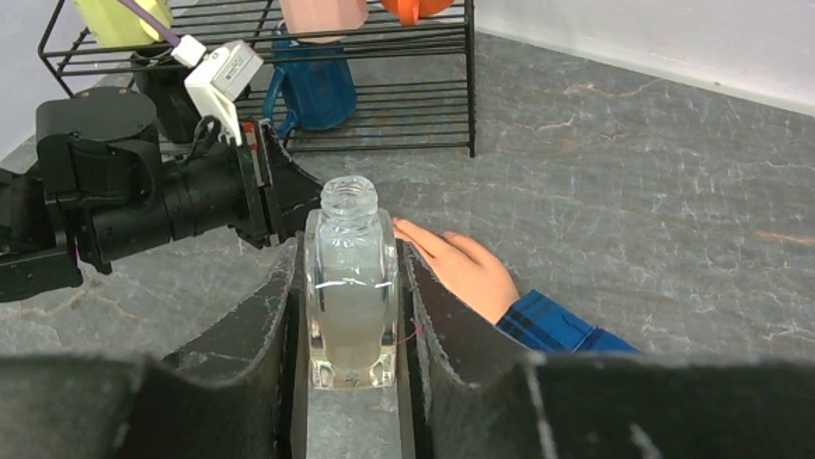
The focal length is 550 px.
(1) If a gradient fades the image to black at its top edge, which of the blue mug or the bottle located at <348, 240> would be dimmed more?
[1] the blue mug
[2] the bottle
Solution: 1
(2) If you set aside whichever of the blue mug and the bottle located at <348, 240> is farther from the camera, is the blue mug what remains?
[1] no
[2] yes
Solution: 1
